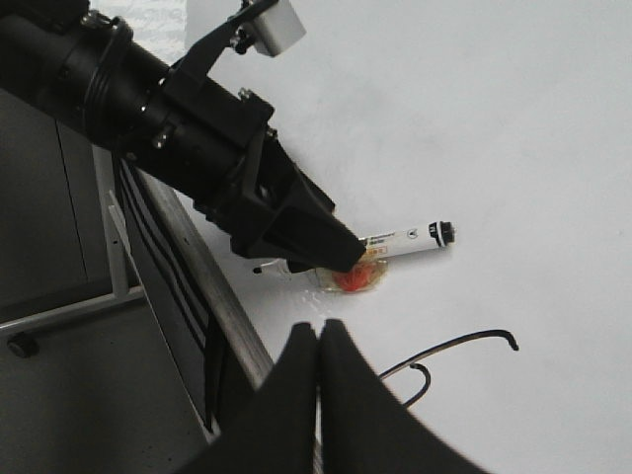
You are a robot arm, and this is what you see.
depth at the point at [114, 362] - 1214 mm
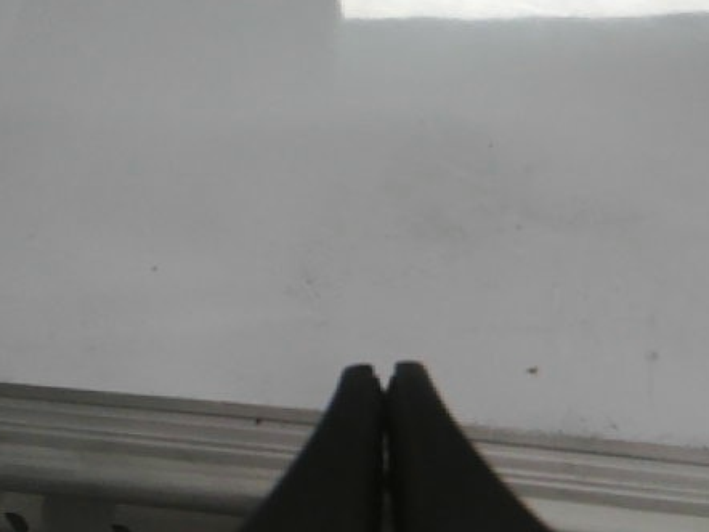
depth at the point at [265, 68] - 261 mm
